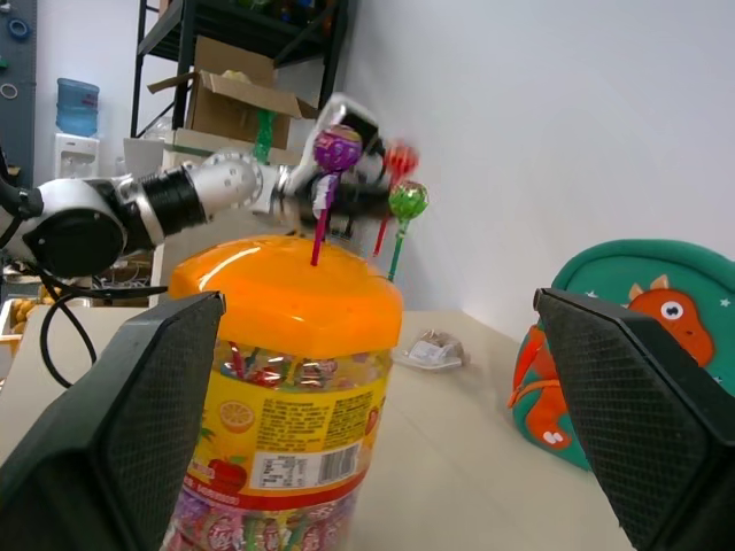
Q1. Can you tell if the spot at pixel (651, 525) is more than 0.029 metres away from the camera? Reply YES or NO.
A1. YES

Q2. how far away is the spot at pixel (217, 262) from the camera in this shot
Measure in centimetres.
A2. ~25.5 centimetres

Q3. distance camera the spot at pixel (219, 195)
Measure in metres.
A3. ~0.388 metres

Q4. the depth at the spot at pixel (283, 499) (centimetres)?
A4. ~25.3 centimetres

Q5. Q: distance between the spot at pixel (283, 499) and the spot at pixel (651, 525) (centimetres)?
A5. ~22.6 centimetres

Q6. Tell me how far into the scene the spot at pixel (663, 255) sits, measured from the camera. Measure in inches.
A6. ~18.6 inches

